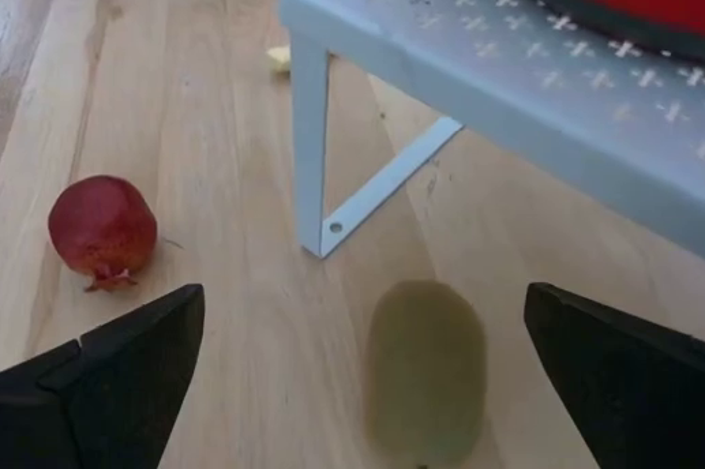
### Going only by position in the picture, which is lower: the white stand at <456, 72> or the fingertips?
The fingertips

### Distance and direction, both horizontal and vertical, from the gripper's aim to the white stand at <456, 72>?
Right by 2.0 cm, then up by 5.3 cm

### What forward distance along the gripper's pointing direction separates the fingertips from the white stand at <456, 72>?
0.9 cm

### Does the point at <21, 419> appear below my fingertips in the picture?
Yes

